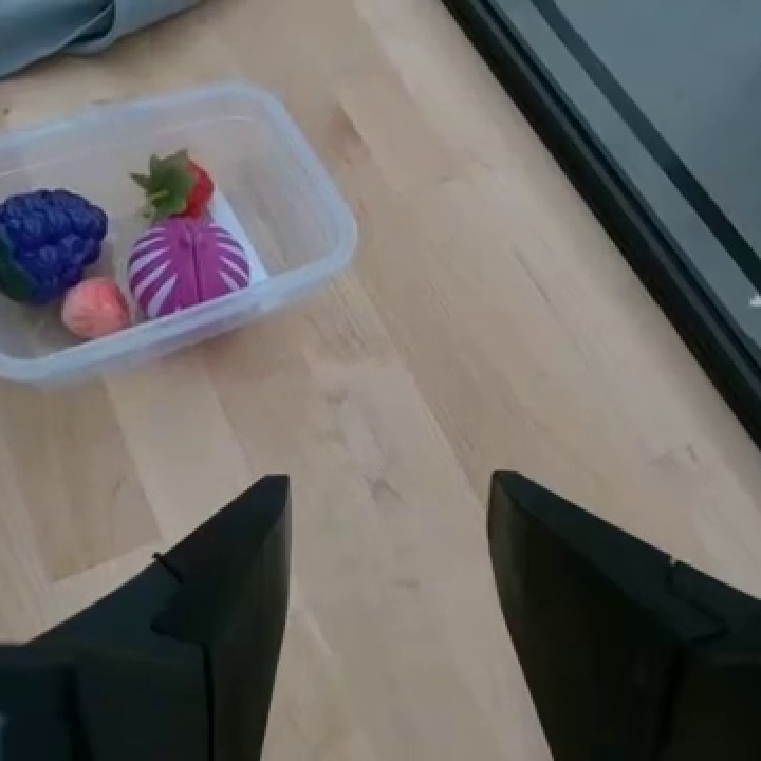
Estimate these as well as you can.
Input: If the camera wanted to lean toward the strawberry at [176, 187], which way would it lean, right or left?
Output: left
Input: Shove the dark blue fruit at [39, 237] away from the strawberry at [176, 187]: does it go right or left in this picture?
Output: left
